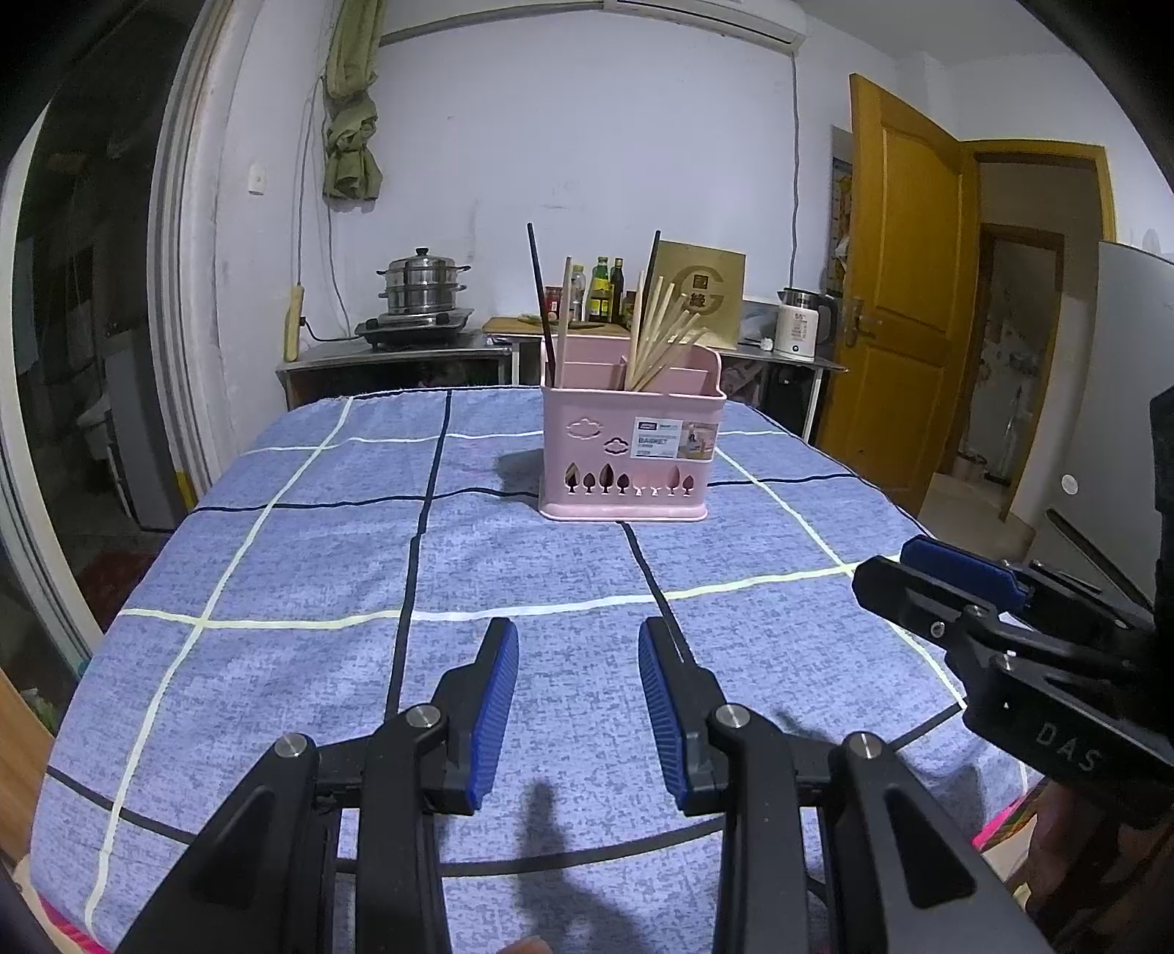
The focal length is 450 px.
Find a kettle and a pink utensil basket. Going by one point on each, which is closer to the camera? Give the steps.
Kettle: at (800, 329), depth: about 124.5 cm
Pink utensil basket: at (621, 455), depth: about 35.4 cm
Comparison: 35.4 < 124.5
Closer: pink utensil basket
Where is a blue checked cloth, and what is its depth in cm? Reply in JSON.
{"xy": [348, 564], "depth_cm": 29.3}
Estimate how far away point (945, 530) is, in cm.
185.7
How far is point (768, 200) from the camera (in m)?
1.40
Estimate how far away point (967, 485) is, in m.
2.50
